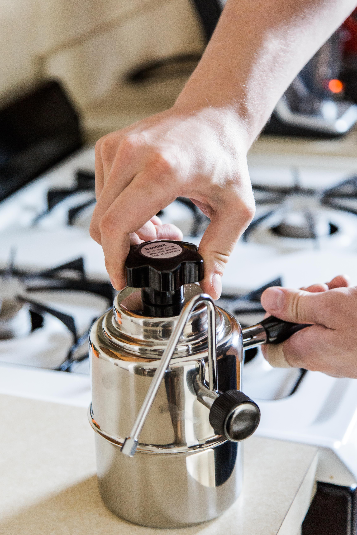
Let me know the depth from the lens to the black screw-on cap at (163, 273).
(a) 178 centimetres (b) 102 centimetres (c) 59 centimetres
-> c
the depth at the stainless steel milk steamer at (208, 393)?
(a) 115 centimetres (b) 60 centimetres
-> b
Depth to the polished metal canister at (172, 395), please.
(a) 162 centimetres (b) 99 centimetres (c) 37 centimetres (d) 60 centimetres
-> d
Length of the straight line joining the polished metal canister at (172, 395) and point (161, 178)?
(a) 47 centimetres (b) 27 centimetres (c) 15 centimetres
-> c
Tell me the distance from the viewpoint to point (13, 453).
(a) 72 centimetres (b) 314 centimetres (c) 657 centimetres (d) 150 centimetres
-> a
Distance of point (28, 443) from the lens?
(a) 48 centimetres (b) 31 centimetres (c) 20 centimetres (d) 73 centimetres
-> d
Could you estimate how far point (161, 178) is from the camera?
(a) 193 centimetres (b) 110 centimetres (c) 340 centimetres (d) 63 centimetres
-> d
